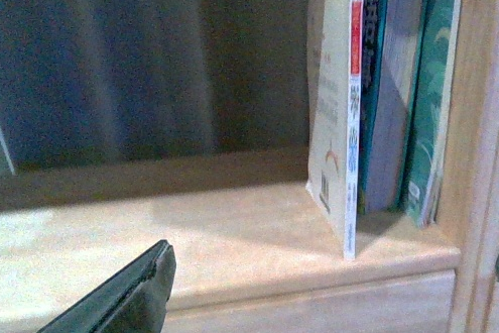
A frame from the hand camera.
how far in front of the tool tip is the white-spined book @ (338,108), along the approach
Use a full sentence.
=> The fingertips would come level with the white-spined book @ (338,108) after a forward move of 197 mm.
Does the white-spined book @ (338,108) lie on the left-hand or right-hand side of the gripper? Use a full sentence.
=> With the gripper as reference, the white-spined book @ (338,108) sits to the right.
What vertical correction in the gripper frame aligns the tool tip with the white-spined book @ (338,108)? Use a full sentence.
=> The TCP, moving up or down in gripper coordinates to center on the white-spined book @ (338,108), needs to go 35 mm down.
